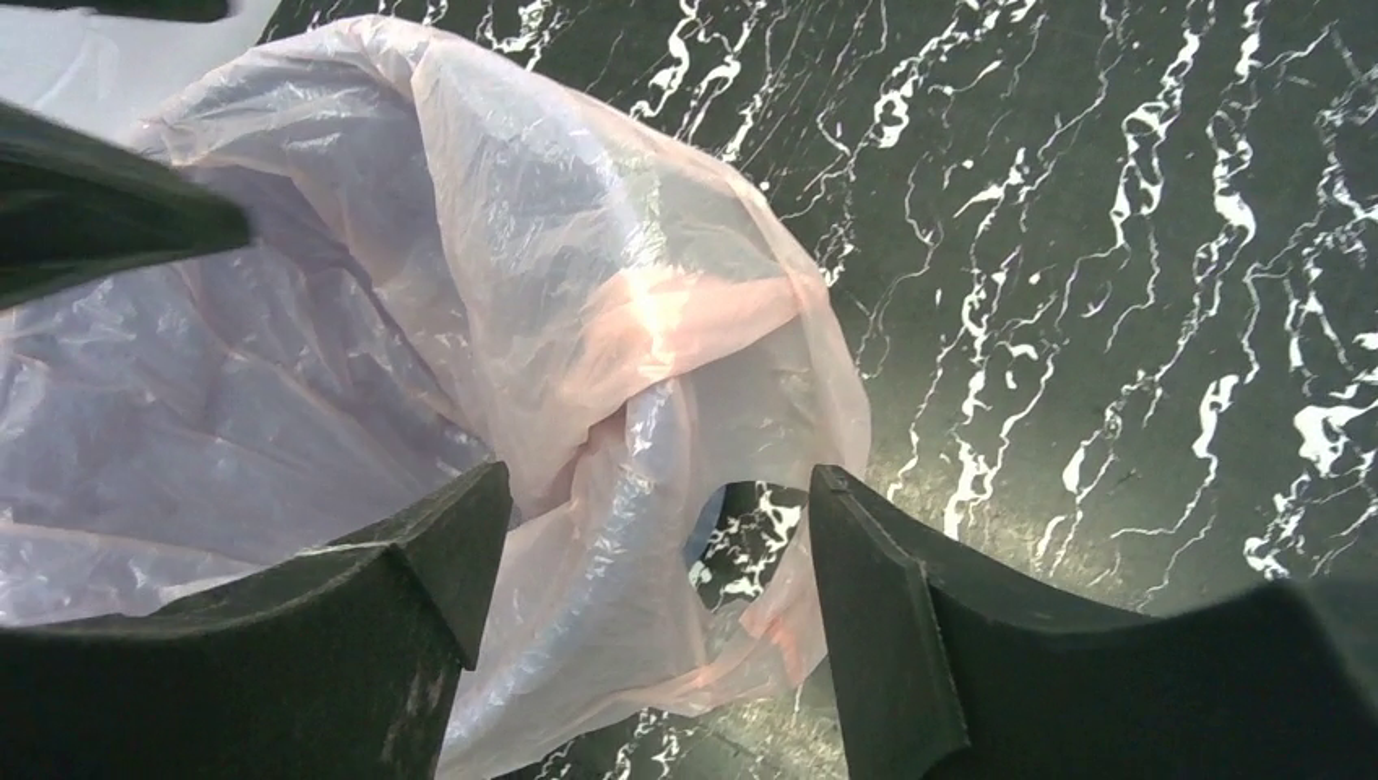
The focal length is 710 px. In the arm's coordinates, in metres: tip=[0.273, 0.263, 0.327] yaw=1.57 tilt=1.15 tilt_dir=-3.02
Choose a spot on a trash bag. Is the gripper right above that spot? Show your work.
Trash bag: pixel (519, 291)
Going straight down, the gripper lands at: (801, 548)
Gap right in the image ≈ -0.055 m
Gap up in the image ≈ 0.066 m
Image right, in the arm's axes = (cos(yaw), sin(yaw)) = (cos(1.57), sin(1.57)) = (0.001, 1.000)
Image up, in the arm's axes = (-sin(yaw), cos(yaw)) = (-1.000, 0.001)
Move = gap right × image right + gap up × image up = -0.055 × (0.001, 1.000) + 0.066 × (-1.000, 0.001) = (-0.066, -0.055) m
Target = tip + move = (0.273, 0.263) + (-0.066, -0.055) = (0.207, 0.208) m
Distance to move = √((-0.066)² + (-0.055)²) = 0.086 m
Lined up (within 0.02 m)? 0.086 ≥ 0.02, so no
